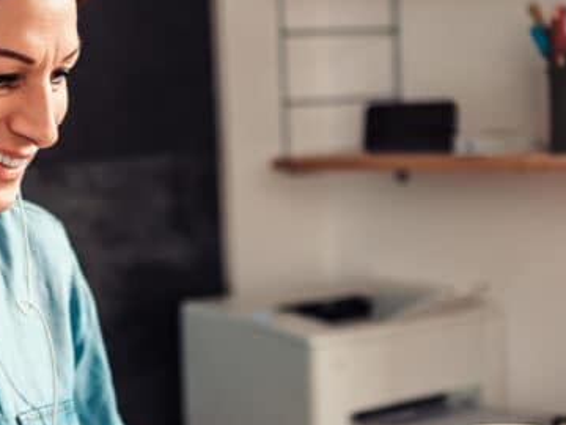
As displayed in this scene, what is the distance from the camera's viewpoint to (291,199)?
2.62m

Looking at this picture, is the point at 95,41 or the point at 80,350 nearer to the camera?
the point at 80,350

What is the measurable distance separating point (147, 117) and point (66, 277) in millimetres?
931

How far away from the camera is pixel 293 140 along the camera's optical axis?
259cm

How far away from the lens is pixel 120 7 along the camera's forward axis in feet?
7.86

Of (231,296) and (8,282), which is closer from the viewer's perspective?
(8,282)

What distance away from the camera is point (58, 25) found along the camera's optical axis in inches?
52.1

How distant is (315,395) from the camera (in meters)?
2.20

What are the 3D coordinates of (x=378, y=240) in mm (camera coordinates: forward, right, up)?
(2604, 155, -45)

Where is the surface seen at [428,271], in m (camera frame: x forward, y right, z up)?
(2.54, 0.23, -0.09)

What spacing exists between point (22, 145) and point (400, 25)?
132cm

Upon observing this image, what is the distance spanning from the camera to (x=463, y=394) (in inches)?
96.0

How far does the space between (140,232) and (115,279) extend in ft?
0.28

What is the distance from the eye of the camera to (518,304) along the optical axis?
243 centimetres

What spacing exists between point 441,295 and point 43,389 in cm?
107

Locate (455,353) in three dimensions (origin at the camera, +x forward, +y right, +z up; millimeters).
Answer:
(2385, 258, -211)

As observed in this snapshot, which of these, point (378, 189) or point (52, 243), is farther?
point (378, 189)

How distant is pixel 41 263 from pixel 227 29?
3.52 feet

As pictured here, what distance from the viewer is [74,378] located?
151cm

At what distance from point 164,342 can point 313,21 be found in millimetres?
565

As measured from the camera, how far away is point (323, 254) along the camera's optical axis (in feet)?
8.75
